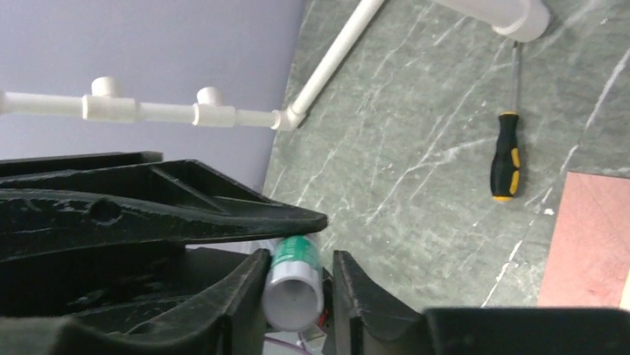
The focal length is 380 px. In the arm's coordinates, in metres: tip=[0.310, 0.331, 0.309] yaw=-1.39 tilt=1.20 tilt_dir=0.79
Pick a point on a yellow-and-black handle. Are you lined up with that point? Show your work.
Yellow-and-black handle: pixel (506, 162)
Where the gripper would land, going straight down: (601, 231)
Offset right in the picture ≈ -0.070 m
Offset up in the picture ≈ 0.063 m
Picture right, in the arm's axes = (cos(yaw), sin(yaw)) = (cos(-1.39), sin(-1.39)) = (0.180, -0.984)
Picture up, in the arm's axes = (-sin(yaw), cos(yaw)) = (0.984, 0.180)
Move = offset right · picture right + offset up · picture up = -0.070 · (0.180, -0.984) + 0.063 · (0.984, 0.180) = (0.049, 0.080) m
Target = tip + move = (0.310, 0.331) + (0.049, 0.080) = (0.359, 0.411) m
Length of the move = √(0.049² + 0.080²) = 0.094 m
Lined up (within 0.02 m)? 0.094 ≥ 0.02, so no
